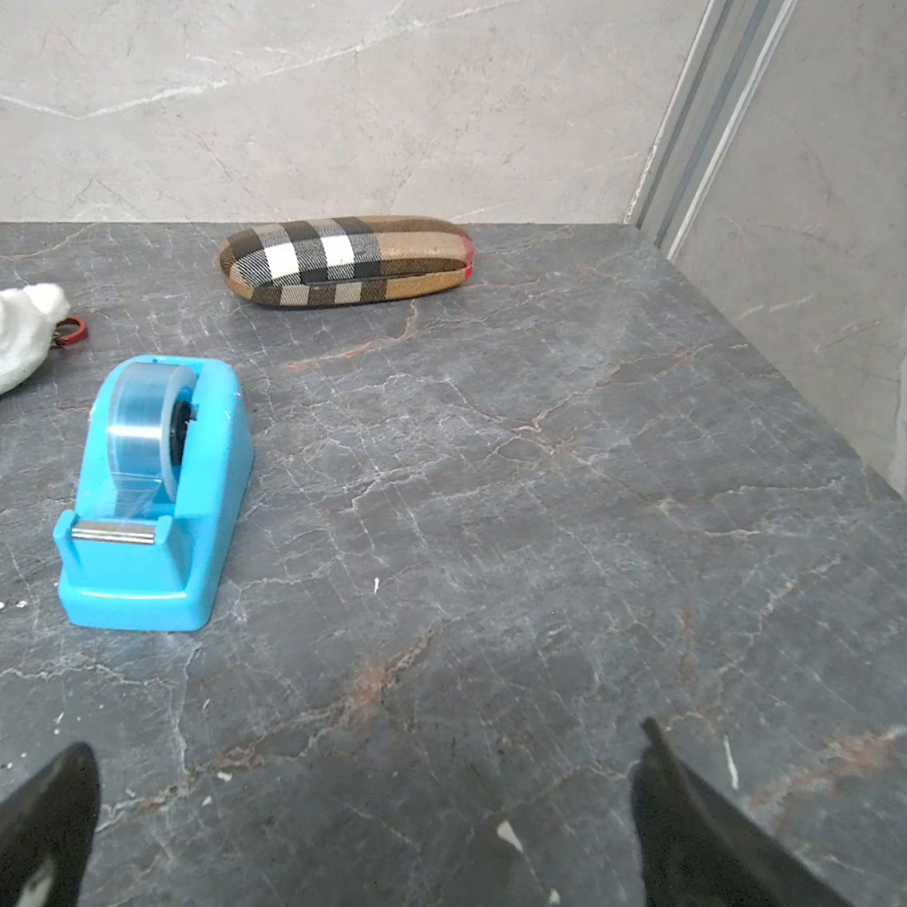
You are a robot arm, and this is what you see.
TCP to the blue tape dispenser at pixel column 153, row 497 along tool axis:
9.9 centimeters
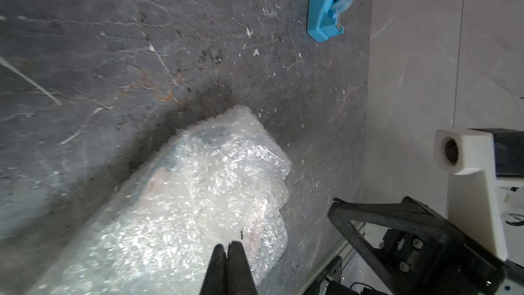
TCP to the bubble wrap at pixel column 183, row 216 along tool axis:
6.8 centimeters
